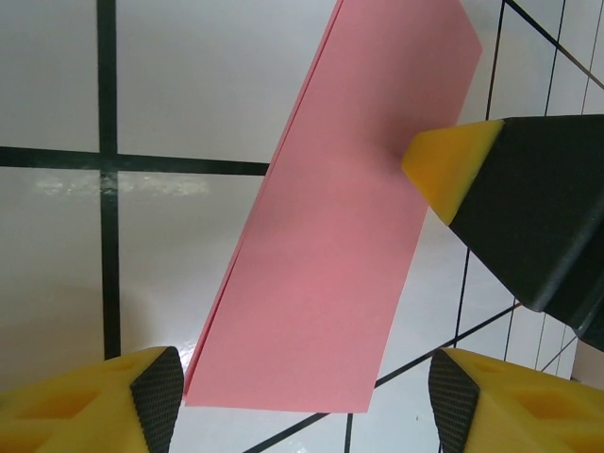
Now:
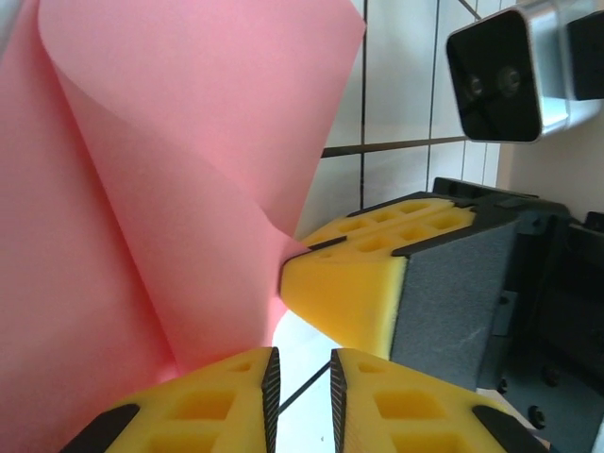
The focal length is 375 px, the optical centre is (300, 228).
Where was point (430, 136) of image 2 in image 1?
hidden
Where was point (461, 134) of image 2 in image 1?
hidden
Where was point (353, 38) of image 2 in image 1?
[481, 94]
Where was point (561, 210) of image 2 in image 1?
out of view
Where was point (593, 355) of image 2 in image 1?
out of view
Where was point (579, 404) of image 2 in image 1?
out of view
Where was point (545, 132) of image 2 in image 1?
out of view
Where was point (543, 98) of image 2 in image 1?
out of view
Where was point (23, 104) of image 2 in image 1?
[309, 126]
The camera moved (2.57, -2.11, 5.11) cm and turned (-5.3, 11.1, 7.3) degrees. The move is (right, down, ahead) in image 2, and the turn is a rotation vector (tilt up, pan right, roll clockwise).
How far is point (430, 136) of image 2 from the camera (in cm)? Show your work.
Same point in image 1: hidden, so can't triangulate
Depth by eye ≈ 25.7 cm
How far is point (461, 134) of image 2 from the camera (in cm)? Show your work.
Same point in image 1: hidden, so can't triangulate
Depth by eye ≈ 32.4 cm
